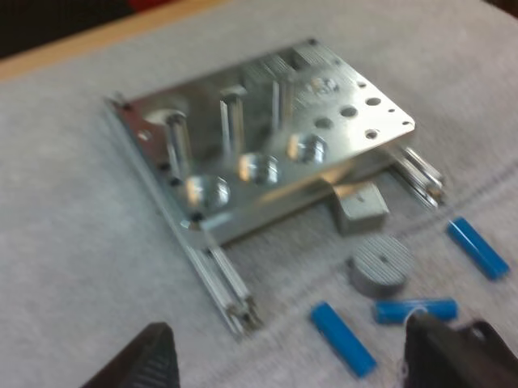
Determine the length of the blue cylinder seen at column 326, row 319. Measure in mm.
It's about 64mm long.
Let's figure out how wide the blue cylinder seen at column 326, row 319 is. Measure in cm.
It's about 1.9cm across.
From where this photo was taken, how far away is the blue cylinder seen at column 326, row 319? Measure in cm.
The depth is 39.4cm.
